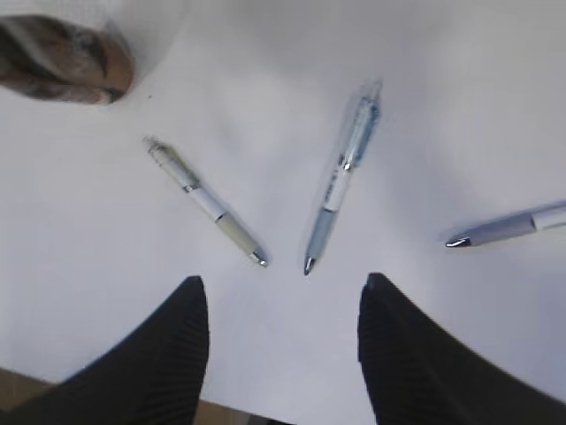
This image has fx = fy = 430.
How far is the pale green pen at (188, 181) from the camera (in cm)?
36.8
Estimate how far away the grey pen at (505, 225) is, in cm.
29.3
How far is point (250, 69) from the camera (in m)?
0.34
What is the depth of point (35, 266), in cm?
44.3
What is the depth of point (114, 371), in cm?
7.4
